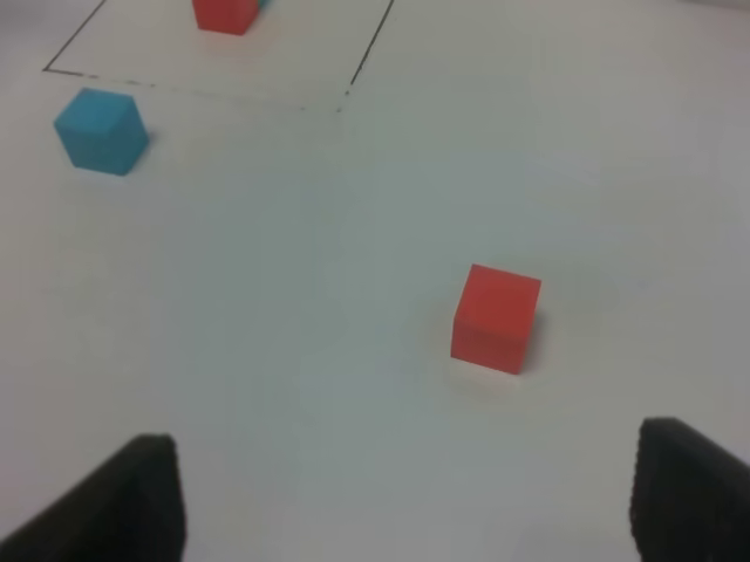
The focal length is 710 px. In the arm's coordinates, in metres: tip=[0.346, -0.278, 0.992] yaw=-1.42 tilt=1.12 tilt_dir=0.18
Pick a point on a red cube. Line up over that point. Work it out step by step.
Red cube: at (497, 317)
Where the gripper would land: below the image
Gap right in the image: about 0.058 m
Gap up in the image: about 0.174 m
Image right, in the arm's axes = (cos(yaw), sin(yaw)) = (cos(-1.42), sin(-1.42)) = (0.150, -0.989)
Image up, in the arm's axes = (-sin(yaw), cos(yaw)) = (0.989, 0.150)
Move = gap right * image right + gap up * image up = 0.058 * (0.150, -0.989) + 0.174 * (0.989, 0.150) = (0.181, -0.031) m
Goal = tip + move = (0.346, -0.278) + (0.181, -0.031) = (0.527, -0.309) m
Length of the move = sqrt(0.181^2 + (-0.031)^2) = 0.184 m
Lined up before the move (within 0.02 m)? 0.184 >= 0.02, so no
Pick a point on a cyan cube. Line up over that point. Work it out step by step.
Cyan cube: at (103, 130)
Where the gripper would land: below the image
Gap right in the image: about -0.178 m
Gap up in the image: about 0.328 m
Image right, in the arm's axes = (cos(yaw), sin(yaw)) = (cos(-1.42), sin(-1.42)) = (0.150, -0.989)
Image up, in the arm's axes = (-sin(yaw), cos(yaw)) = (0.989, 0.150)
Move = gap right * image right + gap up * image up = -0.178 * (0.150, -0.989) + 0.328 * (0.989, 0.150) = (0.298, 0.225) m
Goal = tip + move = (0.346, -0.278) + (0.298, 0.225) = (0.644, -0.053) m
Length of the move = sqrt(0.298^2 + 0.225^2) = 0.373 m
Lined up before the move (within 0.02 m)? 0.373 >= 0.02, so no
